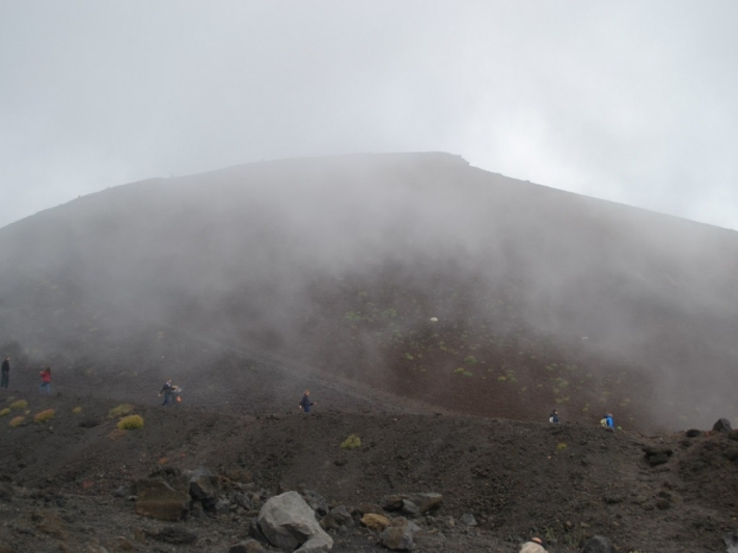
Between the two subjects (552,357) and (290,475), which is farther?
(552,357)

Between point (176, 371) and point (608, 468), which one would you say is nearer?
point (608, 468)

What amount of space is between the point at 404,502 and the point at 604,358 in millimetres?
25622

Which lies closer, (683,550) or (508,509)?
(683,550)

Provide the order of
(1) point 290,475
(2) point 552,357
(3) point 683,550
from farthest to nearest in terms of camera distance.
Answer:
(2) point 552,357 > (1) point 290,475 > (3) point 683,550

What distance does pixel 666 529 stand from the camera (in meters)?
10.9

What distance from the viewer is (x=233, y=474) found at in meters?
15.1

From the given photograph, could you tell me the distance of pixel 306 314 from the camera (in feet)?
130

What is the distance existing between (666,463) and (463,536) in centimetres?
605

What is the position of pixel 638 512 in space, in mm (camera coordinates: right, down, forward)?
(5978, 5228, 11633)

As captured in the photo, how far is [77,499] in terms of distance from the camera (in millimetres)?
12379

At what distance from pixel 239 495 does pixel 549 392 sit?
21299 millimetres

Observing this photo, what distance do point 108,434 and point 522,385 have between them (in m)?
21.1

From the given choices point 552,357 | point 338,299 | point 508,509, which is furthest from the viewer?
point 338,299

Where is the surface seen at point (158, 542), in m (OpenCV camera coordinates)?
(-3.72, 4.71, 9.42)

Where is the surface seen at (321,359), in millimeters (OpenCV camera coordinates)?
(-2930, 5149, 32667)

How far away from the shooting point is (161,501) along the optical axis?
11.3m

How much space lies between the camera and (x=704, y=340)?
36121mm

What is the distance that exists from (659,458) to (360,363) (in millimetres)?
20311

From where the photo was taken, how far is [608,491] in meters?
12.6

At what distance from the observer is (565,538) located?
1118 cm

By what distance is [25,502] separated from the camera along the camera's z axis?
10.4 metres

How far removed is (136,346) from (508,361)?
23726mm
